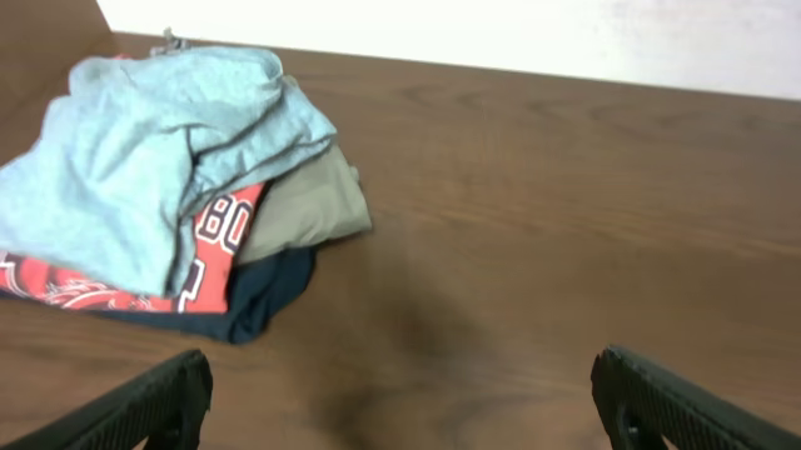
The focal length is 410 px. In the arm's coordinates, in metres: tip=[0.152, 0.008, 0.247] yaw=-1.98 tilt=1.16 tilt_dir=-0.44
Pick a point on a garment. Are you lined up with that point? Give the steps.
Garment: pixel (34, 280)
Where the gripper would land, going straight down: below the picture
Gap right in the picture ≈ -0.264 m
Gap up in the picture ≈ 0.125 m
Picture right, in the arm's axes = (cos(yaw), sin(yaw)) = (cos(-1.98), sin(-1.98)) = (-0.398, -0.917)
Picture up, in the arm's axes = (-sin(yaw), cos(yaw)) = (0.917, -0.398)
Move = gap right × picture right + gap up × picture up = -0.264 × (-0.398, -0.917) + 0.125 × (0.917, -0.398) = (0.220, 0.192) m
Target = tip + move = (0.152, 0.008) + (0.220, 0.192) = (0.372, 0.200) m
Distance to move = √(0.220² + 0.192²) = 0.292 m
Lined up (within 0.02 m)? 0.292 ≥ 0.02, so no
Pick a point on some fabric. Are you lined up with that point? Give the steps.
Fabric: pixel (184, 125)
Where the gripper would land, going straight down: below the picture
Gap right in the picture ≈ -0.155 m
Gap up in the picture ≈ 0.213 m
Picture right, in the arm's axes = (cos(yaw), sin(yaw)) = (cos(-1.98), sin(-1.98)) = (-0.398, -0.917)
Picture up, in the arm's axes = (-sin(yaw), cos(yaw)) = (0.917, -0.398)
Move = gap right × picture right + gap up × picture up = -0.155 × (-0.398, -0.917) + 0.213 × (0.917, -0.398) = (0.257, 0.057) m
Target = tip + move = (0.152, 0.008) + (0.257, 0.057) = (0.409, 0.065) m
Distance to move = √(0.257² + 0.057²) = 0.263 m
Lined up (within 0.02 m)? 0.263 ≥ 0.02, so no
